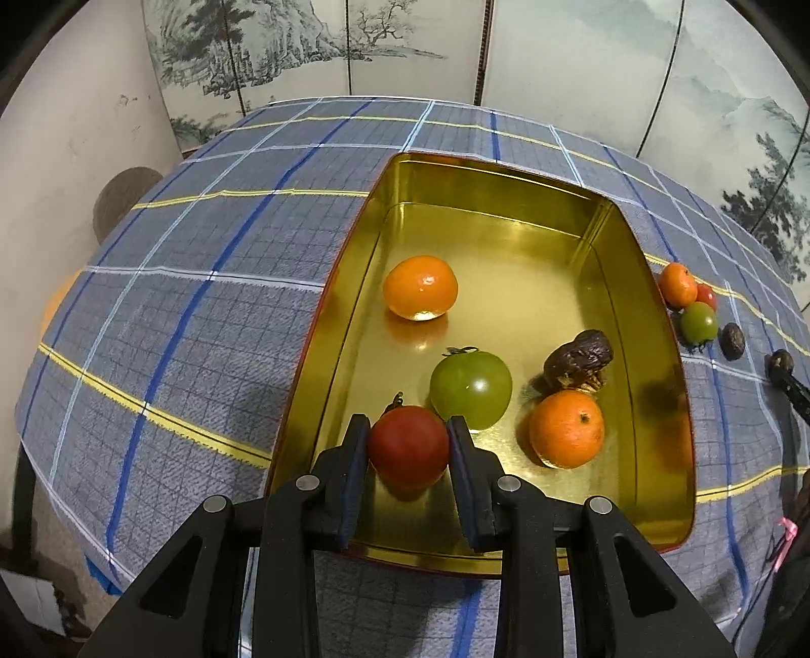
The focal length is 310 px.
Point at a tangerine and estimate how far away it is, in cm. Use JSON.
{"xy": [420, 287], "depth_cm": 15.4}
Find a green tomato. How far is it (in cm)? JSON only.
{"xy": [471, 388], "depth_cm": 12.5}
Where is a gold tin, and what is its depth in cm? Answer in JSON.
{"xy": [349, 284], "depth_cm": 15.5}
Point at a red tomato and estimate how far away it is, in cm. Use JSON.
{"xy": [407, 444], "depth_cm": 10.1}
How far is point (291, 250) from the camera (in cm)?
20.9
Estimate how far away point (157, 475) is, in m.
0.123
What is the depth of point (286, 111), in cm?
40.0
